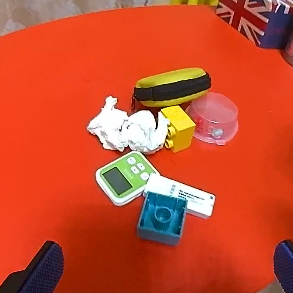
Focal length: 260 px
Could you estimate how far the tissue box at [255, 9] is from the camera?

38 cm

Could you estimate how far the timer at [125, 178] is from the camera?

22 cm

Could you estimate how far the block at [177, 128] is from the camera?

23 cm

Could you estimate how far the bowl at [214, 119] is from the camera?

25 cm

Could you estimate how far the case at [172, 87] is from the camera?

23 cm

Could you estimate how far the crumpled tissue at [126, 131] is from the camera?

23 cm

